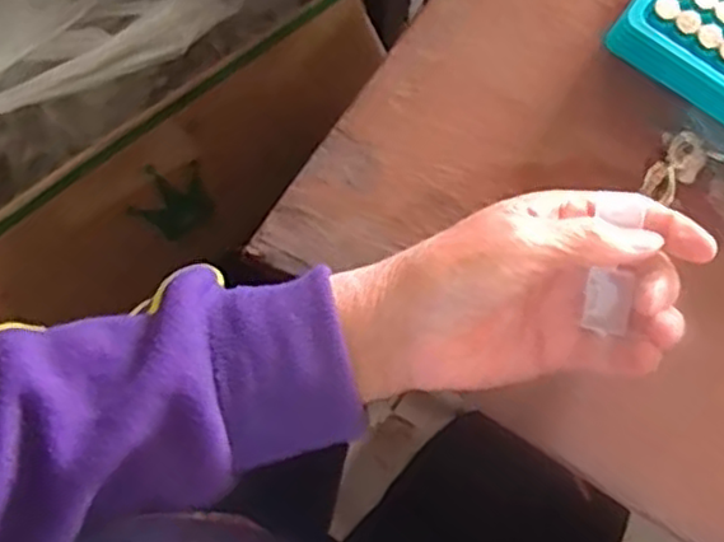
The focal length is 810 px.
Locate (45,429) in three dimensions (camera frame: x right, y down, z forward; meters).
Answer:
(-0.108, 0.053, 0.299)

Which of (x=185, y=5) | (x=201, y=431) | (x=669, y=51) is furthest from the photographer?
(x=185, y=5)

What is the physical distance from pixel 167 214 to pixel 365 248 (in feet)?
1.11

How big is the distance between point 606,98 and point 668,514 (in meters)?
0.19

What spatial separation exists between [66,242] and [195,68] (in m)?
0.17

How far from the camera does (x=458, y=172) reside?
1.202 feet

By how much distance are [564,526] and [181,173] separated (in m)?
0.39

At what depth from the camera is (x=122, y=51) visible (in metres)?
0.53

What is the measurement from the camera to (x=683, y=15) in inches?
13.55

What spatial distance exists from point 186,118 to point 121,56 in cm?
10.6

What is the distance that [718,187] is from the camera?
14.37 inches

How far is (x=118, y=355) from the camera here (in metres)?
0.32

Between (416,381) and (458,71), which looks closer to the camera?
(416,381)

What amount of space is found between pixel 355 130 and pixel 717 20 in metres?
0.17

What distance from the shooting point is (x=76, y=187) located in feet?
2.03

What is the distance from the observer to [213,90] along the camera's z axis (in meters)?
0.63

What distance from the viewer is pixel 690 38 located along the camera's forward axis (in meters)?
0.34

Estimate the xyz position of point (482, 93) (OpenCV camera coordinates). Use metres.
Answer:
(0.057, -0.084, 0.373)

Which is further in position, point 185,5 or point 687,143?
point 185,5

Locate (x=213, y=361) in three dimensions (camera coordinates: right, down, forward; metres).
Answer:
(-0.054, 0.032, 0.313)

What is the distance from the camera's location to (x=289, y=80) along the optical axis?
2.140 ft

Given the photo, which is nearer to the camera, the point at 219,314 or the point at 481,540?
the point at 219,314

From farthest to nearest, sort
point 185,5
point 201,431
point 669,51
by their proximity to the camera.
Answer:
point 185,5 > point 669,51 > point 201,431
